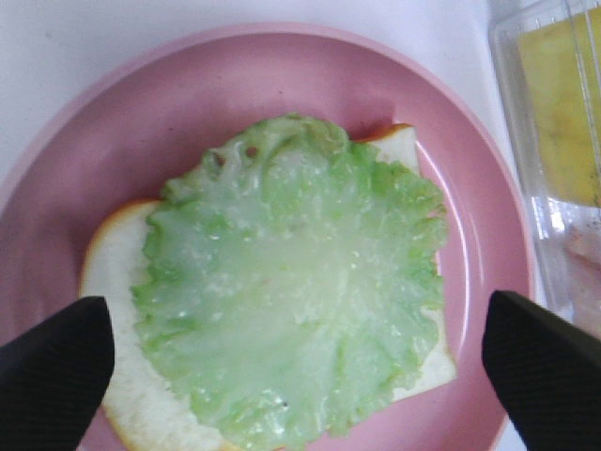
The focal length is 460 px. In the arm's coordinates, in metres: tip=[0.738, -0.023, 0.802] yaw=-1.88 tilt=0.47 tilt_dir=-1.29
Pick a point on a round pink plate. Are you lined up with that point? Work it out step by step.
Round pink plate: pixel (141, 127)
Going straight down, the gripper lands at: (253, 289)
Offset right in the image: about -0.033 m
Offset up in the image: about 0.053 m
Image right, in the arm's axes = (cos(yaw), sin(yaw)) = (cos(-1.88), sin(-1.88)) = (-0.304, -0.953)
Image up, in the arm's axes = (-sin(yaw), cos(yaw)) = (0.953, -0.304)
Move = offset right * image right + offset up * image up = -0.033 * (-0.304, -0.953) + 0.053 * (0.953, -0.304) = (0.061, 0.015) m
Goal = tip + move = (0.738, -0.023) + (0.061, 0.015) = (0.799, -0.008) m
Length of the move = sqrt(0.061^2 + 0.015^2) = 0.063 m
Lined up (within 0.02 m)? 0.063 >= 0.02, so no
